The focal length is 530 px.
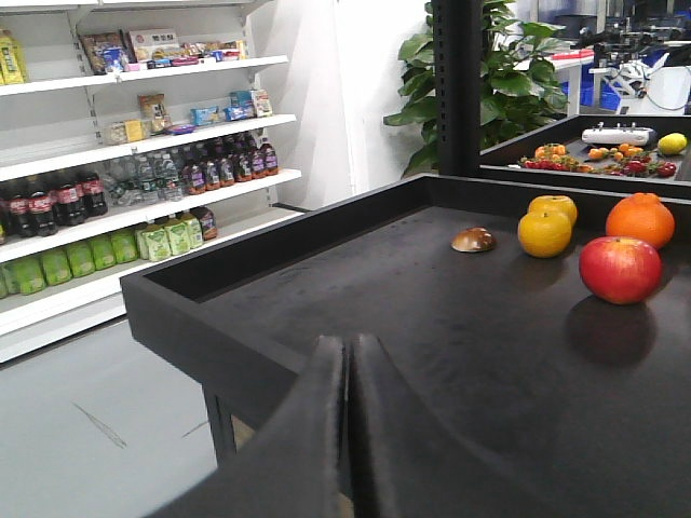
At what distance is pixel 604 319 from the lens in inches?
26.99

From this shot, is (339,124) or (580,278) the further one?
(339,124)

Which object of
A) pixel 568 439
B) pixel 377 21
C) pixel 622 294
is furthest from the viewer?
pixel 377 21

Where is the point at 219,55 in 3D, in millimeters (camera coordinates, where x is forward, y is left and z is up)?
(2561, 585, 897)

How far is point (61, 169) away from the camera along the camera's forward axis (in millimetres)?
2381

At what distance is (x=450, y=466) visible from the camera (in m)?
0.070

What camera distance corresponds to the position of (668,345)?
619mm

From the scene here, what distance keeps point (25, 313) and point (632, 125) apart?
89.43 inches

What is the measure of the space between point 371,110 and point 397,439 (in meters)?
2.803

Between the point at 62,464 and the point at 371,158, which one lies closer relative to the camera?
the point at 62,464

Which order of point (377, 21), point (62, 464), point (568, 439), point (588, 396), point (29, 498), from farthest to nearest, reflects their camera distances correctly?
point (377, 21)
point (62, 464)
point (29, 498)
point (588, 396)
point (568, 439)

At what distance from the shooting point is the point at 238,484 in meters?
0.065

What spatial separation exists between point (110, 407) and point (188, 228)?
1011 millimetres

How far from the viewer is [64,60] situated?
2356 mm

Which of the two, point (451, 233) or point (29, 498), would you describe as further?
point (29, 498)

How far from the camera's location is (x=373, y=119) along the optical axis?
2800mm

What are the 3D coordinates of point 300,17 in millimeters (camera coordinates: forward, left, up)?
(2804, 218, 1180)

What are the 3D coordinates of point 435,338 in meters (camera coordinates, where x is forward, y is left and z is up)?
(0.681, -0.118, -0.121)

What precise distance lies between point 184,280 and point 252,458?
0.793 m

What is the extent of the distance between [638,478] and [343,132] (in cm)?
252.4

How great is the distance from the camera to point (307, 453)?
0.072m

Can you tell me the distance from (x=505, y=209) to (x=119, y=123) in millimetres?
1948

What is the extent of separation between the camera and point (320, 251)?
1004 millimetres
